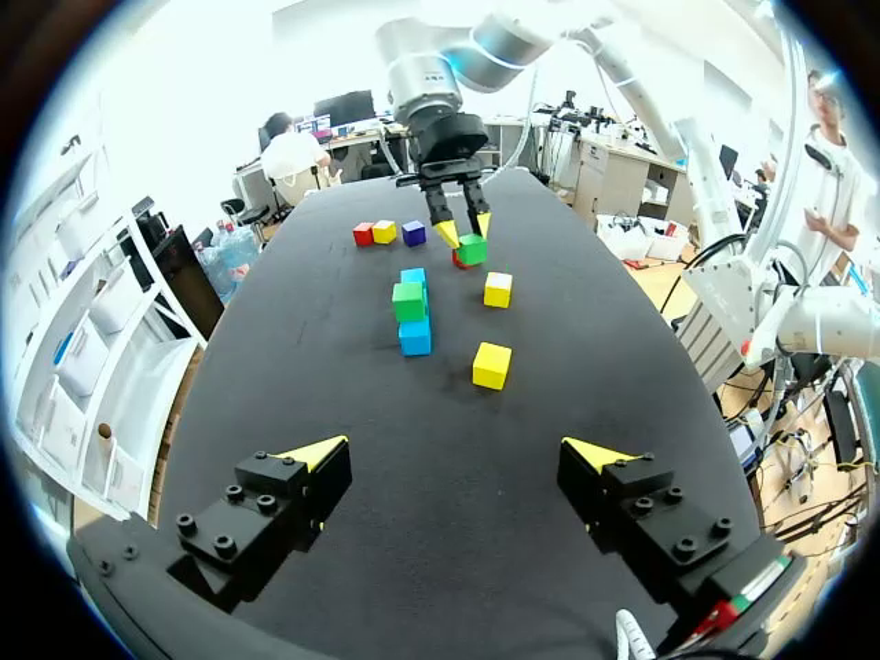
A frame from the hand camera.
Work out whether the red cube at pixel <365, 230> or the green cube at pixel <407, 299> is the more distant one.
The red cube is further away.
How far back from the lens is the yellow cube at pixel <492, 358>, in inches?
It's roughly 10.6 in from the lens.
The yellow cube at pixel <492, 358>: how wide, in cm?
Something like 3.3 cm.
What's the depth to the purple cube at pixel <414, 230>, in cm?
The purple cube at pixel <414, 230> sits about 44.7 cm away.
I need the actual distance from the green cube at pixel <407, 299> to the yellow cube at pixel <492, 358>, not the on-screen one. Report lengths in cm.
10.2 cm or so.
